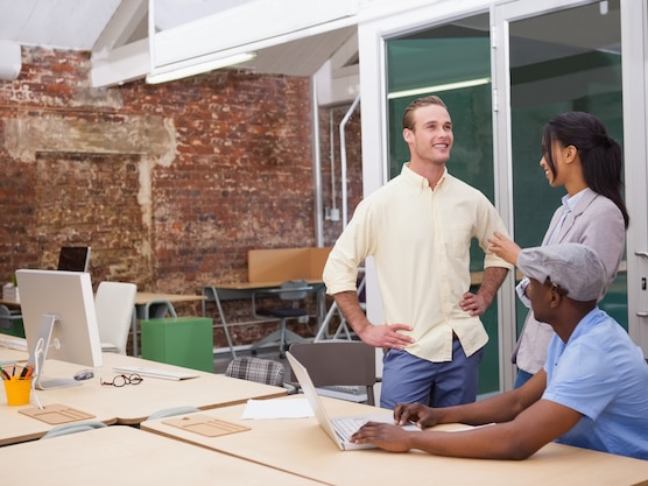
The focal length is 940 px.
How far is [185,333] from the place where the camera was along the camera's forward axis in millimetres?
7432

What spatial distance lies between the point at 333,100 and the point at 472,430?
28.0 ft

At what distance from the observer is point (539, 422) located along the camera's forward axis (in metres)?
2.26

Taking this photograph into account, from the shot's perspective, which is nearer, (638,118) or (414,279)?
(414,279)

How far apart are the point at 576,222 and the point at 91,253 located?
6870 millimetres

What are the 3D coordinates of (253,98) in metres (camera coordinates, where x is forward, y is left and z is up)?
(10.38, 0.78, 1.60)

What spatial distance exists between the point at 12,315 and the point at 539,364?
6080 mm

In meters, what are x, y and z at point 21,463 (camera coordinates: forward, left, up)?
(2.52, 0.81, -0.59)

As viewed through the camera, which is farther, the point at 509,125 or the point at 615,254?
the point at 509,125

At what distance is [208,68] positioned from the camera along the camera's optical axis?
7.66 m

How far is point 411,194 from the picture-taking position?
357 centimetres

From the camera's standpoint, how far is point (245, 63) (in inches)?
388

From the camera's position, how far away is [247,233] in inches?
409

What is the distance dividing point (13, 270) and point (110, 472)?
6.92 m

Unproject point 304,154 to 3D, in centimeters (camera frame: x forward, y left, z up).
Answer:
(1079, 22, 102)

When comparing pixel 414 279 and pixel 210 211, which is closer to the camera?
pixel 414 279

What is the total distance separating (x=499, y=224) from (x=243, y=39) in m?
3.54

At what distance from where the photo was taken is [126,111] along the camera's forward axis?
9.52 metres

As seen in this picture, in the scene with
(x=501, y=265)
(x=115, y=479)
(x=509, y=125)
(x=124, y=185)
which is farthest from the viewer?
(x=124, y=185)

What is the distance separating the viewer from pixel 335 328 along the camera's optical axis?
10.7 metres

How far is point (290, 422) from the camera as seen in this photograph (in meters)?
2.89

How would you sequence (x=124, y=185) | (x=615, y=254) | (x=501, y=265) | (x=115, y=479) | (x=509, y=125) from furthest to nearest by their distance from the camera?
1. (x=124, y=185)
2. (x=509, y=125)
3. (x=501, y=265)
4. (x=615, y=254)
5. (x=115, y=479)

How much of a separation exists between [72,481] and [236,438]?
540mm
